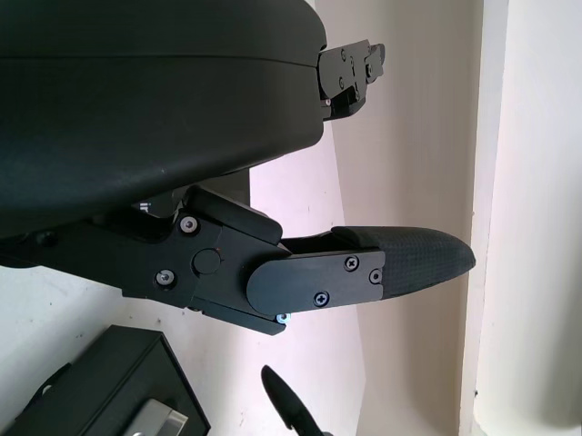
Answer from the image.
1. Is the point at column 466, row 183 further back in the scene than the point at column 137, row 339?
yes
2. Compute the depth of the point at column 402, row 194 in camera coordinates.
around 19.2 in
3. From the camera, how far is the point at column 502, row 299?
around 19.6 in
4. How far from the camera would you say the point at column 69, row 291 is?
around 5.9 in
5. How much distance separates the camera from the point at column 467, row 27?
around 14.3 in
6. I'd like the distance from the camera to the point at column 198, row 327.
around 8.9 in
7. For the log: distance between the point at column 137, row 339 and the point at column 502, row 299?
around 19.8 in
